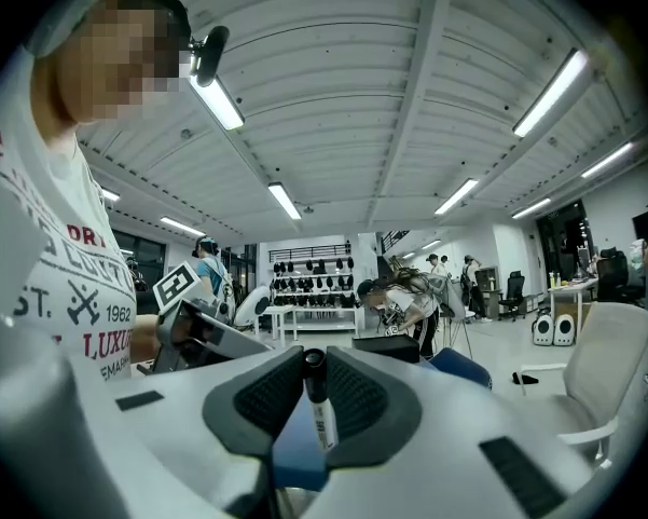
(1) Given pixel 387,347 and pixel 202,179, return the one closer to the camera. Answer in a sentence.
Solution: Depth-wise, of pixel 387,347 and pixel 202,179, the nearer is pixel 387,347.
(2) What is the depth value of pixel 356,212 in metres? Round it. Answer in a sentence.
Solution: The camera sees pixel 356,212 at a depth of 3.7m.
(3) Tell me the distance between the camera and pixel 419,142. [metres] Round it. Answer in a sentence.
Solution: The picture puts pixel 419,142 at a depth of 1.8m.
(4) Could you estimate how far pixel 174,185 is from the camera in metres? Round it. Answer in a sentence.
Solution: The distance from the camera to pixel 174,185 is 2.0m.
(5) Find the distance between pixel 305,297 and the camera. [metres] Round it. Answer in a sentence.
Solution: The distance between the lens and pixel 305,297 is 3.8m.
